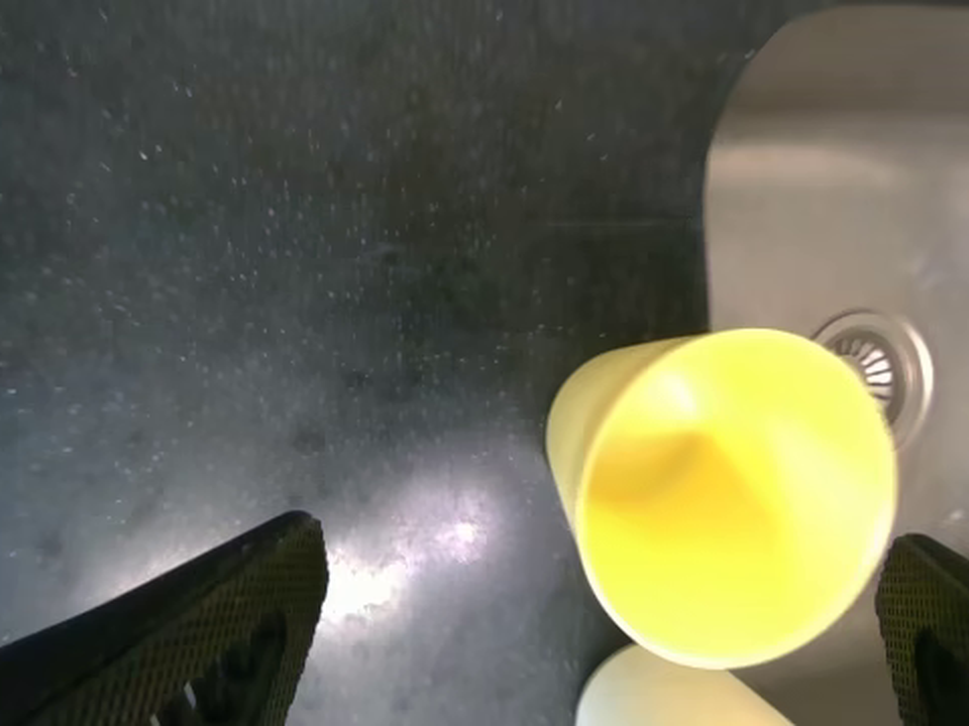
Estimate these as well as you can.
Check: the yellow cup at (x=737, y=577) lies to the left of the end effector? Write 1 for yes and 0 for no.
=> 0
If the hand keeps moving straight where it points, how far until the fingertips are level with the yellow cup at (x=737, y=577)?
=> Roughly 63 millimetres
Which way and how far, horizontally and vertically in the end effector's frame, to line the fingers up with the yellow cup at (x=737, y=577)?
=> Right by 41 millimetres, then down by 55 millimetres
